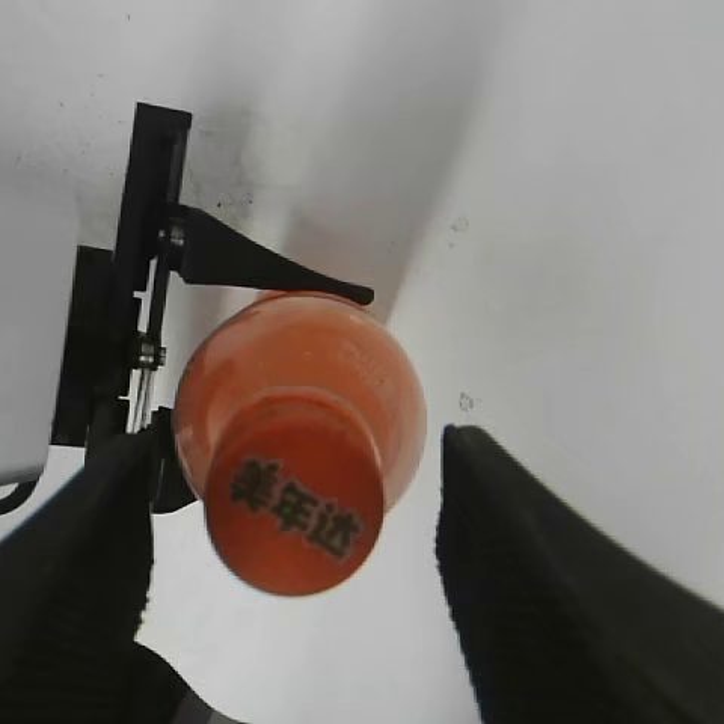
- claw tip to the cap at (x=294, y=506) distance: 1.4 cm.
